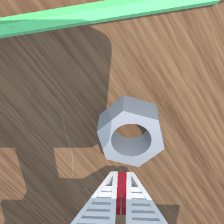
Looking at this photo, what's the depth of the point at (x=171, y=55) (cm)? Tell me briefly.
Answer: Approximately 11.8 cm.
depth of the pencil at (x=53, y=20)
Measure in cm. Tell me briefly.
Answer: 10.7 cm.
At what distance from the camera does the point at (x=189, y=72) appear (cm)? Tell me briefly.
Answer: Approximately 12.2 cm.
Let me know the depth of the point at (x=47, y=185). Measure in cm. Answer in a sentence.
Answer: It's roughly 15.9 cm from the lens.
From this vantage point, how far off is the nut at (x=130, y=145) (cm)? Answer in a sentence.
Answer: It's 13.5 cm away.
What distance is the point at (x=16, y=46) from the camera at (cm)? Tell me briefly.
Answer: About 12.0 cm from the camera.
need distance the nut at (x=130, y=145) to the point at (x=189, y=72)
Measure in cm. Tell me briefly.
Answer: ~4.2 cm
